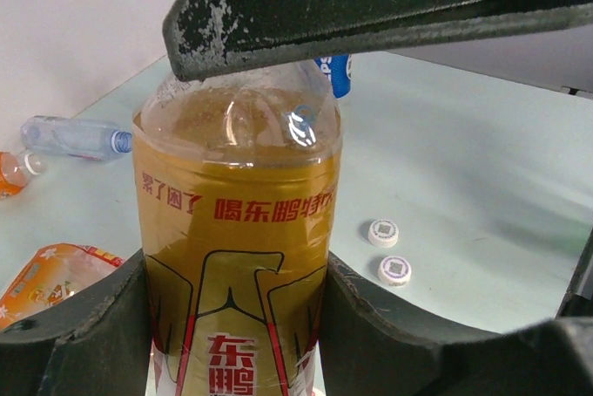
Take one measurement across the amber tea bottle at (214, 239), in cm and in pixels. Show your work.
True size ≈ 5.6 cm
Edge pixels: (142, 239), (329, 239)
Size in pixels = 329 − 142 = 187 px
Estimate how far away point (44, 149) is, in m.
0.570
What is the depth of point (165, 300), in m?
0.115
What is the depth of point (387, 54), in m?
0.613
